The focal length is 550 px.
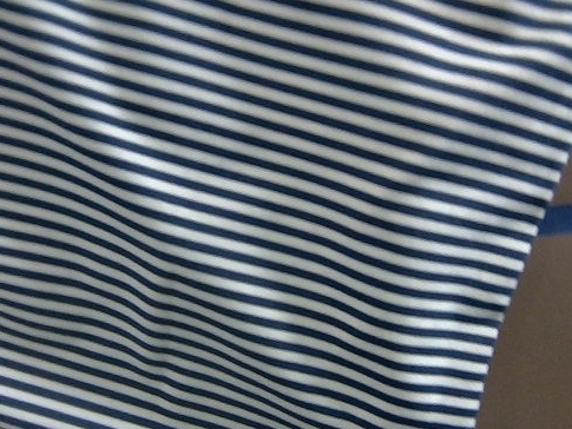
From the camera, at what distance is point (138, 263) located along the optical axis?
195 millimetres

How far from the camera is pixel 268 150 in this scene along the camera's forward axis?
183 millimetres

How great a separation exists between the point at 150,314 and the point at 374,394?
0.085m

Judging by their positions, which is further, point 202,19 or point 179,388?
point 179,388

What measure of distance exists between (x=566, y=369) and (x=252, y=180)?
0.128 metres

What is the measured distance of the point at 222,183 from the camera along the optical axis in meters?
0.186

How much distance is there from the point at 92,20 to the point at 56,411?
0.141 metres

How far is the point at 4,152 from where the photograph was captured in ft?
0.640

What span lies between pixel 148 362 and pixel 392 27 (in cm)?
14.4

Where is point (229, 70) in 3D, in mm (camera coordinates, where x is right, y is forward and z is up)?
(-18, 180, 47)

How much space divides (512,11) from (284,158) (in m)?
0.086

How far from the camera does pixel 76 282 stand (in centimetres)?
20.0

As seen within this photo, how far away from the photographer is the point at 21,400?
208 millimetres

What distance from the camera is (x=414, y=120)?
0.176m

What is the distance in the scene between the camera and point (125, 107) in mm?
186

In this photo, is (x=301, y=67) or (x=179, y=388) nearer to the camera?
(x=301, y=67)

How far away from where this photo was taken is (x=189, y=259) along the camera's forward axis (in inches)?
7.49

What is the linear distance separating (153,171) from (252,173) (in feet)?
0.110

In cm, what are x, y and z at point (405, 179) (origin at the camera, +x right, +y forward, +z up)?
(4.0, 18.0, 1.2)

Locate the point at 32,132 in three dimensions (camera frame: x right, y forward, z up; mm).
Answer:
(-86, 193, 28)
